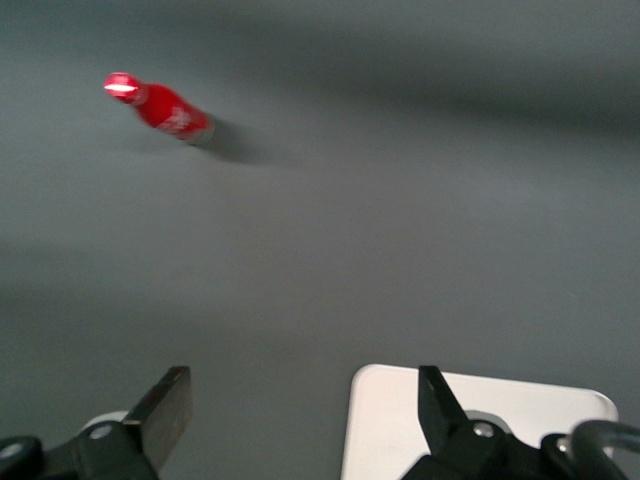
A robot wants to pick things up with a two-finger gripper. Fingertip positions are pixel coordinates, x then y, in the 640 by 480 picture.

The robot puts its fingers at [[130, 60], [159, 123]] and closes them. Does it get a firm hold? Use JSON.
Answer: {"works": true}

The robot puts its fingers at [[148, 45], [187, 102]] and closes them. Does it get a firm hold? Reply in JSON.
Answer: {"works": false, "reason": "misses"}

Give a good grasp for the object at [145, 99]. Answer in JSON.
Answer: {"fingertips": [[140, 130], [143, 61]]}

